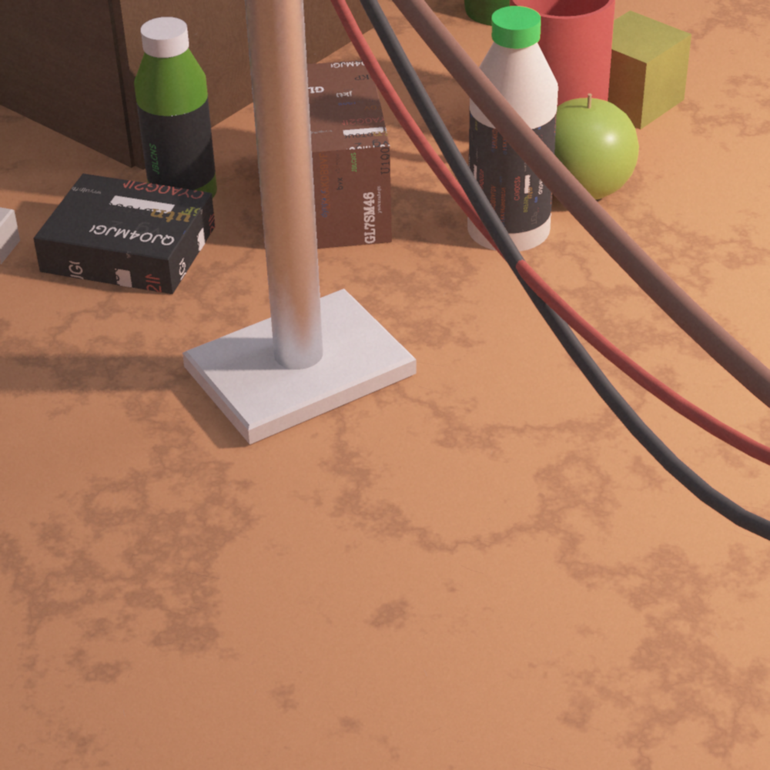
The box @ (125, 233) is roughly 10.4 cm across.
As the crow flies, the box @ (125, 233) to the bottle @ (537, 107) is 27.7 cm.
The scene depth at the bottle @ (537, 107) is 103.5 cm.
The camera sees the box @ (125, 233) at a depth of 107.8 cm.
